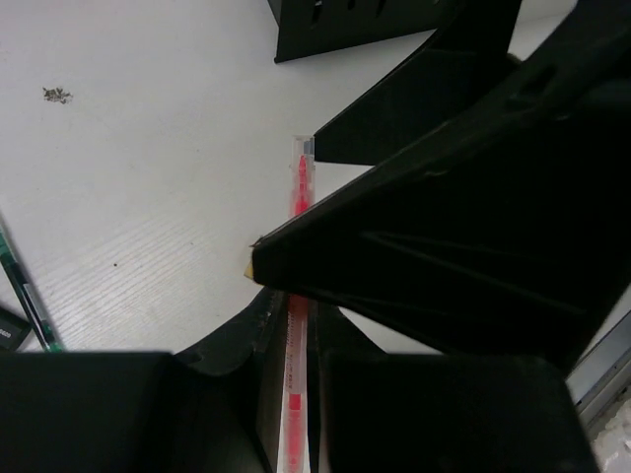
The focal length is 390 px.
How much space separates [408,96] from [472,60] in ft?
0.090

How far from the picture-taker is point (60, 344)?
0.271 m

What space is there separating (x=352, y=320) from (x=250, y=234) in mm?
107

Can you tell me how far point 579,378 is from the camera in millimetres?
328

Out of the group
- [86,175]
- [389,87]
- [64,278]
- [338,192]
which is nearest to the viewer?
[338,192]

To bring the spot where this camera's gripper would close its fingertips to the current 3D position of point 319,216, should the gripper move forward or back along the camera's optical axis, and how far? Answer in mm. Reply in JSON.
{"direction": "back", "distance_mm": 57}

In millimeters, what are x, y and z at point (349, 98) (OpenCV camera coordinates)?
(35, -134, 358)

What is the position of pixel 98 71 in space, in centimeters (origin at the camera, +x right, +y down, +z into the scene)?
(-18.2, -14.6, 32.4)

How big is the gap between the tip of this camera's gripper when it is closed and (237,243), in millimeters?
169

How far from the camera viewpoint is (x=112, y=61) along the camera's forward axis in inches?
12.95

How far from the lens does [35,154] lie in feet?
0.983

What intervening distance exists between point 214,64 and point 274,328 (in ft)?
1.023

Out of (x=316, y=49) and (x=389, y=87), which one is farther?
(x=316, y=49)

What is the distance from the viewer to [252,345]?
8.5 cm

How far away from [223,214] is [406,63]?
19.7 centimetres

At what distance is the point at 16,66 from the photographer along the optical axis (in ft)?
1.031

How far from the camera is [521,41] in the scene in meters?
0.407

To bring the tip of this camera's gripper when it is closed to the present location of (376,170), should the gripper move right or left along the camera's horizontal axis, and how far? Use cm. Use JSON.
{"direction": "right", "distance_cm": 2.0}

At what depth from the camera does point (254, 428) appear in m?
0.087

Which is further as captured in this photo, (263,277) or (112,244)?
(112,244)

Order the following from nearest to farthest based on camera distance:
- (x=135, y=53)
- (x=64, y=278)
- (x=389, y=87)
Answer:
1. (x=389, y=87)
2. (x=64, y=278)
3. (x=135, y=53)

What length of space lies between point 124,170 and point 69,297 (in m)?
0.105

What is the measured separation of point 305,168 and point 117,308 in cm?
21.8

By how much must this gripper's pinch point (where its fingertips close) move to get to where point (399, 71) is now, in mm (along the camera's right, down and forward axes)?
(42, -88, 9)

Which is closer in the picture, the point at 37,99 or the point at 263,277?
the point at 263,277

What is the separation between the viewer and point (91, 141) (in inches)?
12.18

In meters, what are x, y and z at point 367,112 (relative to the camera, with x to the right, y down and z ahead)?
(0.024, -0.057, 0.170)
